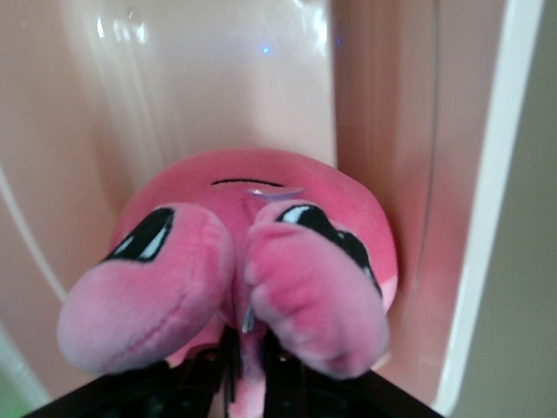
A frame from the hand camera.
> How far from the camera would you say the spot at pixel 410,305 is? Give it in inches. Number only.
8.3
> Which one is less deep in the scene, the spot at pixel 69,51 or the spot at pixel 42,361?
spot at pixel 42,361
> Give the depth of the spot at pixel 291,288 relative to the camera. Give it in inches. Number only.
4.4
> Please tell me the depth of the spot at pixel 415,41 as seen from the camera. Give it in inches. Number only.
8.6
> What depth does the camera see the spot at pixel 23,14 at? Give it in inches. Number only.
8.4
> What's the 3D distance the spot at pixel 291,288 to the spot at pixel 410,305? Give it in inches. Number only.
5.2
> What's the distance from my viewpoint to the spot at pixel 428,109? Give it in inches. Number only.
8.8
